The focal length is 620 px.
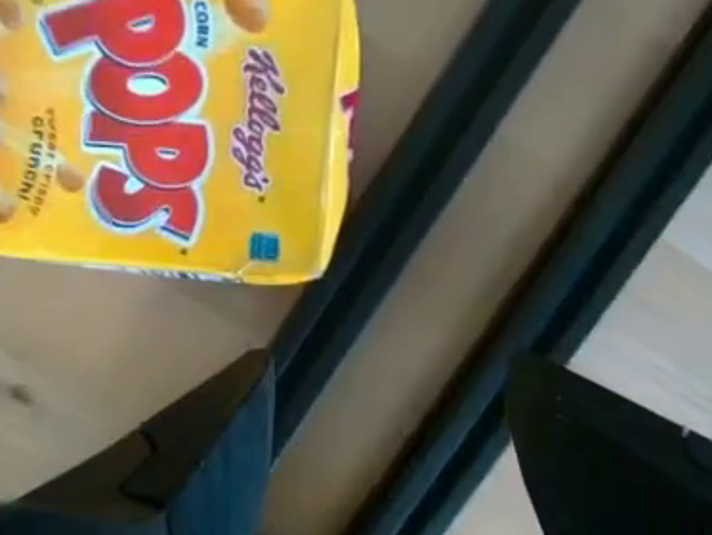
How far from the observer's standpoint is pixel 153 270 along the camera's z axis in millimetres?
152

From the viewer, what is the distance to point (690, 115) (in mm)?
173

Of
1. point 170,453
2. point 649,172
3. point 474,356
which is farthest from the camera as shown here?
point 474,356

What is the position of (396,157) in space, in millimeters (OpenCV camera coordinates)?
(11, -31, 179)

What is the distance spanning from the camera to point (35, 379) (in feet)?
0.64

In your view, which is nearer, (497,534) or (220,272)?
(220,272)

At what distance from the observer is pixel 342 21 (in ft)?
0.47

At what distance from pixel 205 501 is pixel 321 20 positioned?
0.371 feet

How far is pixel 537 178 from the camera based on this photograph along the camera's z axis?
0.618 feet

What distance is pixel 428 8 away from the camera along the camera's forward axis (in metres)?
0.18

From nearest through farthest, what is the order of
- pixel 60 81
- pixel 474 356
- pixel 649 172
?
pixel 60 81, pixel 649 172, pixel 474 356

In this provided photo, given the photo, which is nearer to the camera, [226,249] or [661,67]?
[226,249]

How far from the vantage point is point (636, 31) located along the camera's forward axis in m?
0.18

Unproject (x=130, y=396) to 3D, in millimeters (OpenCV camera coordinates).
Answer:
(-73, 41, 197)

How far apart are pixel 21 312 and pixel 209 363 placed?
0.200 ft

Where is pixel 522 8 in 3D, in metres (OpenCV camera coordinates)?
(0.046, -0.072, 0.173)

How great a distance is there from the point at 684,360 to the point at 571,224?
57 millimetres

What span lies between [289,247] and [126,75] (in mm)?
55

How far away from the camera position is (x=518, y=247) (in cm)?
19.1

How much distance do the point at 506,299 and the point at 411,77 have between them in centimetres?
7.3

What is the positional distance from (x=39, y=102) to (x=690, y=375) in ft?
0.65

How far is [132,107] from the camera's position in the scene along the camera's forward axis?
14.5cm

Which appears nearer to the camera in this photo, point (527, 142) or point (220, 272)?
point (220, 272)
